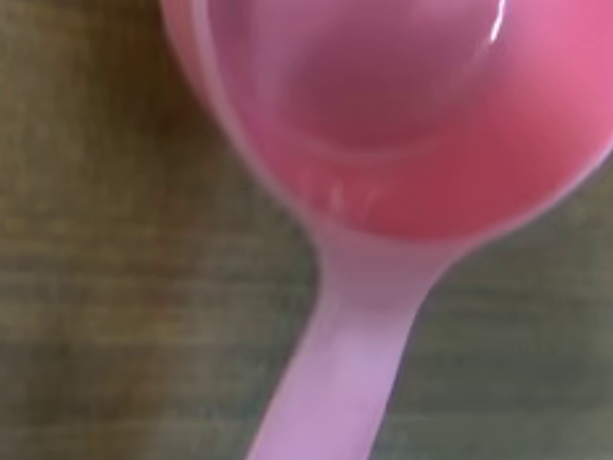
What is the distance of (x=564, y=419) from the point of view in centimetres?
19.7

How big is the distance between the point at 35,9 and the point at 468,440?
0.410 ft

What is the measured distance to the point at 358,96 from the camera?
0.136 meters

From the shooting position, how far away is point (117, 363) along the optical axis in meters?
0.143

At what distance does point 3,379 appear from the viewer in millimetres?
136

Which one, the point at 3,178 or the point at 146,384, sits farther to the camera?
the point at 146,384

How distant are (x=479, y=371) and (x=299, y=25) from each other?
0.284ft

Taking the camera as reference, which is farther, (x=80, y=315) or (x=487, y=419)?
(x=487, y=419)

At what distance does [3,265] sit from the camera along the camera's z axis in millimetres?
129

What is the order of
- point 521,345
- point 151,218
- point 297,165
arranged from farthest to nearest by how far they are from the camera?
point 521,345, point 151,218, point 297,165

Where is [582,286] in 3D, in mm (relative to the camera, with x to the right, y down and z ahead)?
(59, 12, 182)

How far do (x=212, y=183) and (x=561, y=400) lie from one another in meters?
0.102

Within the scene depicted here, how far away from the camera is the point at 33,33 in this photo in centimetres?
11.7

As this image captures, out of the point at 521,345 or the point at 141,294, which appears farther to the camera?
the point at 521,345

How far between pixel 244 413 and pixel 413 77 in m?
0.067

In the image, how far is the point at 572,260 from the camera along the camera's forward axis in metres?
0.178

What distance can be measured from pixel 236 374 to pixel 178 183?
3.8 centimetres

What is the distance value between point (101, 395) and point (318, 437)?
0.041 meters

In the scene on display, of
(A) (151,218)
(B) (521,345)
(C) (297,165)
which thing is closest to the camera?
(C) (297,165)

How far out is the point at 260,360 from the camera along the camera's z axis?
155 mm

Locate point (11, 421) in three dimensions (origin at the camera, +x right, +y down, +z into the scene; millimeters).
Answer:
(-46, 30, 139)

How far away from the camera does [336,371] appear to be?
118 mm

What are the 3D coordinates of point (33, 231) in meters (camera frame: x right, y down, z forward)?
(-0.040, 0.000, 0.128)
